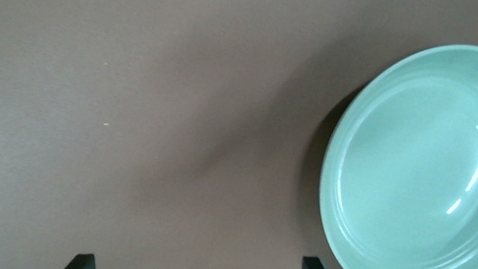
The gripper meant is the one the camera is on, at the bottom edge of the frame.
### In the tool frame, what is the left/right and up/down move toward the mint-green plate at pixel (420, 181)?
166 millimeters right, 9 millimeters up

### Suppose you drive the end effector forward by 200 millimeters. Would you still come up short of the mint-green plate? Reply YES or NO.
NO

